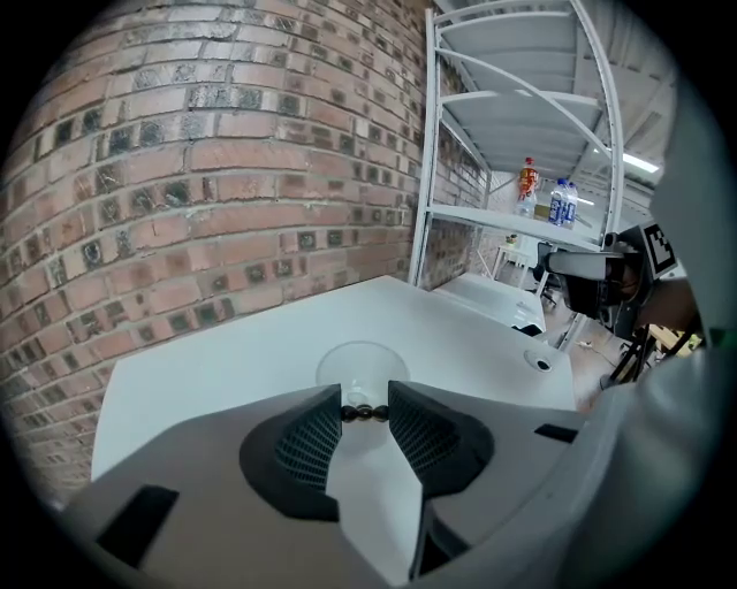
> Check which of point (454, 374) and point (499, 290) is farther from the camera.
Point (499, 290)
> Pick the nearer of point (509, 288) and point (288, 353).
Point (288, 353)
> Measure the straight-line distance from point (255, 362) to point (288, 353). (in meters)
0.058 meters
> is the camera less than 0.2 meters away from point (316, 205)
No
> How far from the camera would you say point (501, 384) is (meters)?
0.224 meters
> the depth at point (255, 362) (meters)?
0.244 meters
